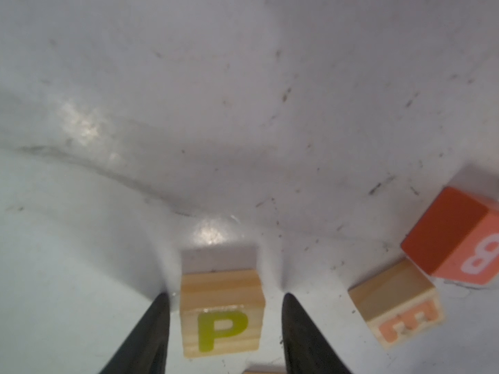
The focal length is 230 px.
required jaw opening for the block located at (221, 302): 3cm
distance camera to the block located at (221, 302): 8cm
